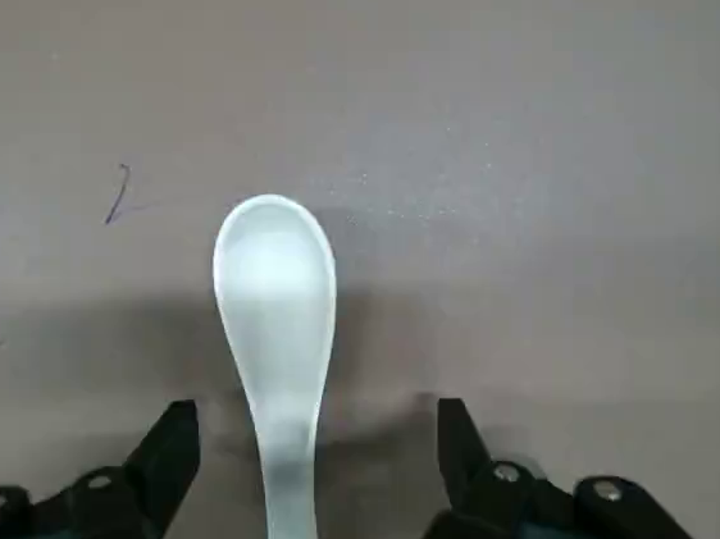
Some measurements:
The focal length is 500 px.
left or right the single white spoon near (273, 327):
left
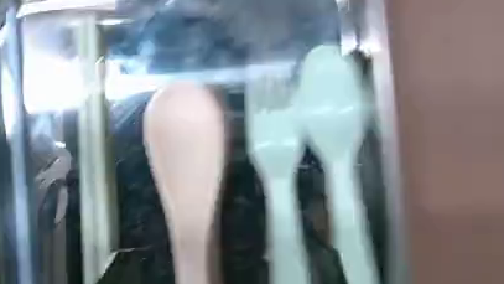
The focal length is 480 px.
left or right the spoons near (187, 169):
left
